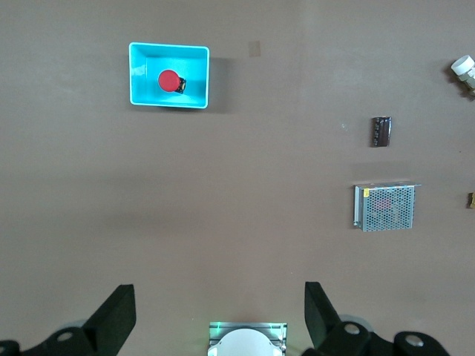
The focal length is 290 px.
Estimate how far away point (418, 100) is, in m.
0.603
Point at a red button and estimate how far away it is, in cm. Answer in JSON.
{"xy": [169, 78], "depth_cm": 51.2}
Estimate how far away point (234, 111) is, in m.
0.603
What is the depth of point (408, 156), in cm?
62.8
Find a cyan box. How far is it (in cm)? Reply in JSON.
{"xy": [198, 74], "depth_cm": 58.4}
